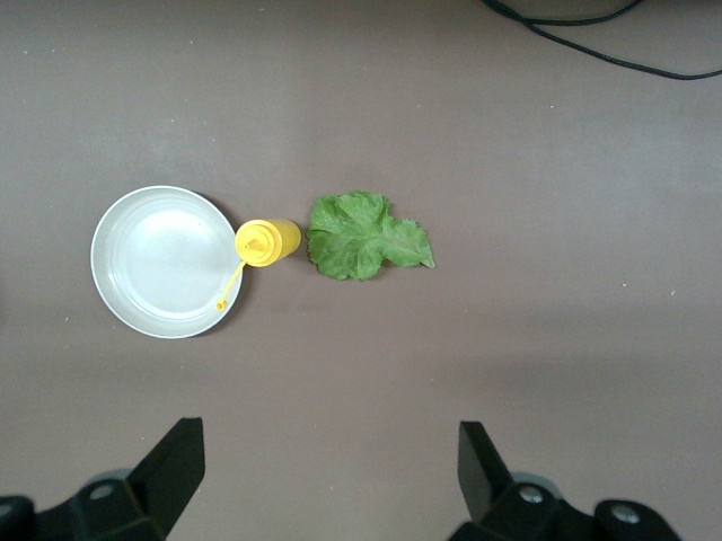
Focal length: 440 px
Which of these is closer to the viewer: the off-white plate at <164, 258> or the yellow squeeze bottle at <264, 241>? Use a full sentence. From the camera's viewpoint, the closer of the off-white plate at <164, 258> and the yellow squeeze bottle at <264, 241> is the yellow squeeze bottle.
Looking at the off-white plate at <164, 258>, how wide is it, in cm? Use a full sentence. The off-white plate at <164, 258> measures 19.1cm across.
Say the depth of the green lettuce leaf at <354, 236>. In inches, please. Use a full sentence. Along the camera's viewing axis, the green lettuce leaf at <354, 236> is 21.6in out.
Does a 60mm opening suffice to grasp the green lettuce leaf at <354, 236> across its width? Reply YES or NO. NO
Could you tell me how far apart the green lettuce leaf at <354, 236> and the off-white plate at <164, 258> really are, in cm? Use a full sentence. The direct distance between the green lettuce leaf at <354, 236> and the off-white plate at <164, 258> works out to 25.6cm.
